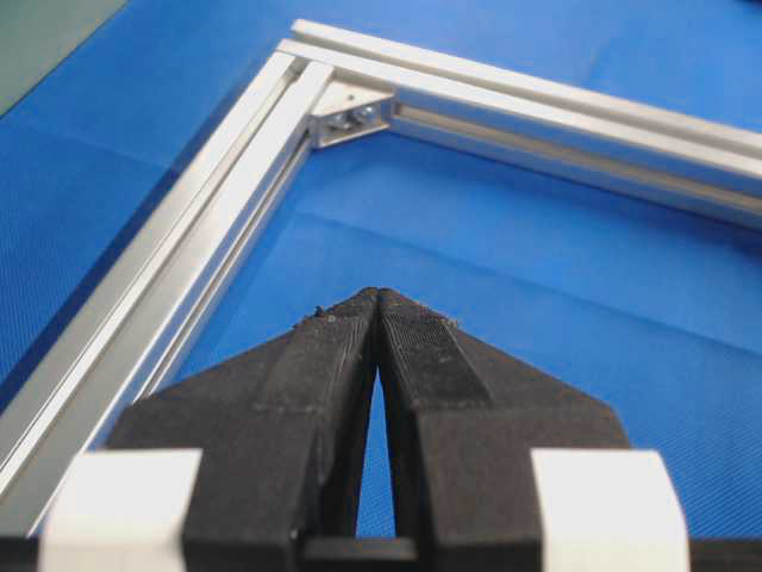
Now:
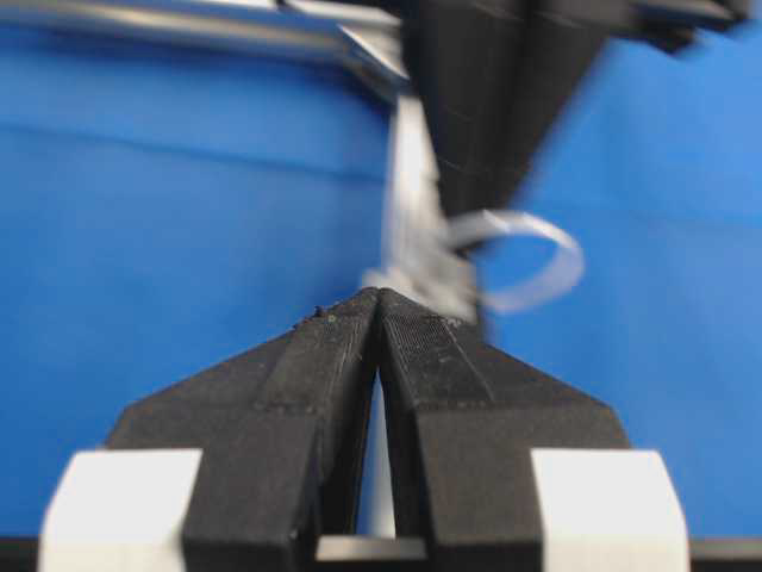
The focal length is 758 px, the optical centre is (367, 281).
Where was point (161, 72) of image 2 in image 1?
[599, 223]
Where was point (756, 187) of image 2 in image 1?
out of view
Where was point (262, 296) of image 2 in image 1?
[730, 510]
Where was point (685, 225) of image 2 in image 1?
out of view
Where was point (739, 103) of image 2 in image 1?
out of view
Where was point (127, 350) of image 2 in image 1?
hidden
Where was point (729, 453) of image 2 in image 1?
out of view
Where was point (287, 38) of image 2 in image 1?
[738, 205]
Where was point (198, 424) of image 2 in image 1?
on the gripper
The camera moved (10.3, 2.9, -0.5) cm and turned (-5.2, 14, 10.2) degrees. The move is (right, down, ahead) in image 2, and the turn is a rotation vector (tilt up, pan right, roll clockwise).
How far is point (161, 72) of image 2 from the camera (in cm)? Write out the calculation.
Same point in image 1: (599, 223)
Lens distortion: small
With the camera's turn undone = (599, 223) rotated by (5.2, -14, -10.2) degrees = (390, 134)
Shift in x = 390 - 161 = 229 px
Pixels from centre = 390 - 367 = 23 px
Depth = (focal length · move right - pixels from centre · move ahead) / shift = (758 · 10.3 - 23 · (-0.5)) / 229 = (7807.4 - (-11.5)) / 229 = 7818.9 / 229 = 34.1 cm
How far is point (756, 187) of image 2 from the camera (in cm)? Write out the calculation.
Same point in image 1: out of view, so can't triangulate
Depth by eye ≈ 35.7 cm
